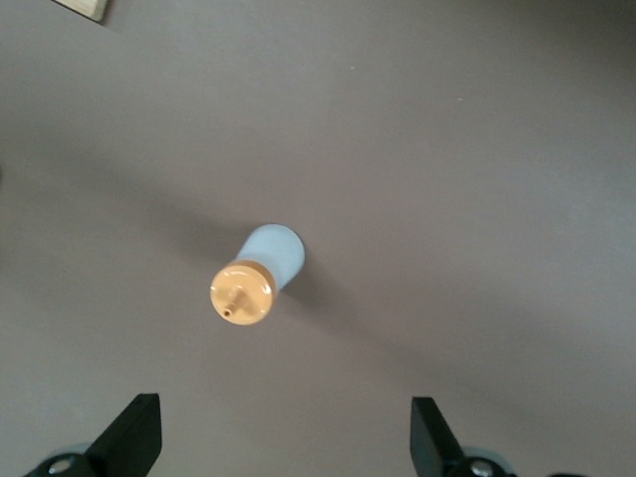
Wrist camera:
**What is the Euclidean distance between the surface at (375, 253) and the surface at (502, 458)? Answer in centimeters.**
31.2 cm

**Where along the depth axis is the surface at (452, 38), counting from the camera? Answer in centimeters.**
44.4 cm

**Estimate the camera's range to the surface at (502, 458). Answer in centimeters.**
53.0 cm

**I need to know if the surface at (456, 160) is closer than 100 cm to the camera. (Y/N)**
Y

**What's the straight distance from the surface at (456, 160) over to the surface at (541, 290)? Answer in centimeters.**
18.0 cm

